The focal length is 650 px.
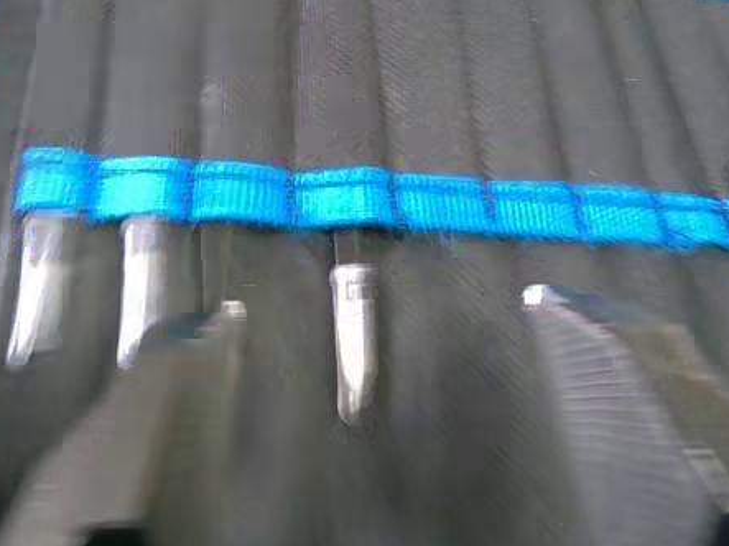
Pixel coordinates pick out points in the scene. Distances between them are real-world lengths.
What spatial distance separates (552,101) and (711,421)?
0.353ft

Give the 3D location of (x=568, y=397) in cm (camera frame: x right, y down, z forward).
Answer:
(3.0, 1.9, 9.9)

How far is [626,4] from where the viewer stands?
18.6 centimetres

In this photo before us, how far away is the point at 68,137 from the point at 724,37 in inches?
7.00

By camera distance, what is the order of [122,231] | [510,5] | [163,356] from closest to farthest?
[163,356] → [122,231] → [510,5]

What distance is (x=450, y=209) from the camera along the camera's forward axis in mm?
141

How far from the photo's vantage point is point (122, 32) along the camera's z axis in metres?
0.141

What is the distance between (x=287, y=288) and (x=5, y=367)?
5.1cm

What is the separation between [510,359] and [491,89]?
67mm

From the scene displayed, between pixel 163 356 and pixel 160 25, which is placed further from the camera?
pixel 160 25

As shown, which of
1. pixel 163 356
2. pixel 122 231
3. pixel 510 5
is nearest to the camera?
pixel 163 356

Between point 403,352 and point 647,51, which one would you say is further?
point 647,51

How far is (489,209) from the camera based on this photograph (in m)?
0.143

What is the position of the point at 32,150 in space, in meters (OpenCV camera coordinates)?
(-0.065, -0.024, 0.123)

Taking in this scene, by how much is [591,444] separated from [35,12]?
0.462 feet

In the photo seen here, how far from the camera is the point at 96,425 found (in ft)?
0.223

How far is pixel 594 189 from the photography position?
0.496ft

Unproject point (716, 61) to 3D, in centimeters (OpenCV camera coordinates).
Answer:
(9.6, -5.8, 18.0)

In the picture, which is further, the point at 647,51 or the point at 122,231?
the point at 647,51

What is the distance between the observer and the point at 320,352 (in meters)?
0.122

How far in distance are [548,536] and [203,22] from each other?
0.130 metres

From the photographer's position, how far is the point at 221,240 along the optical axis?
0.412 ft

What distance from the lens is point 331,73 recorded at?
0.148 m
